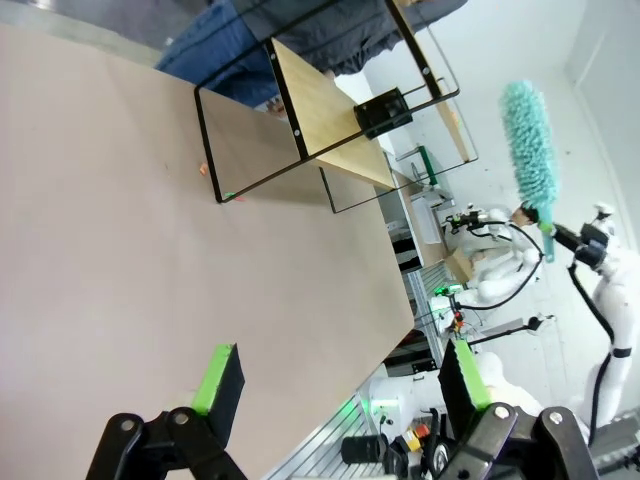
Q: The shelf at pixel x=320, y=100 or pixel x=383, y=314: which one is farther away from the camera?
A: Pixel x=383, y=314 is further away.
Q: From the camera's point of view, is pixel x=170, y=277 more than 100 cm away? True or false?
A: False
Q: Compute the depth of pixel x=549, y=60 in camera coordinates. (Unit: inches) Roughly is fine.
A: It's 113 in away.
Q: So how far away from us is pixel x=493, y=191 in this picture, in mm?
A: The depth is 3627 mm.
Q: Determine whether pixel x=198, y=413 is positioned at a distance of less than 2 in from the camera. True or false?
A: False
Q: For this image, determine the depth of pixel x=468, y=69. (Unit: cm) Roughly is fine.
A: Close to 311 cm.
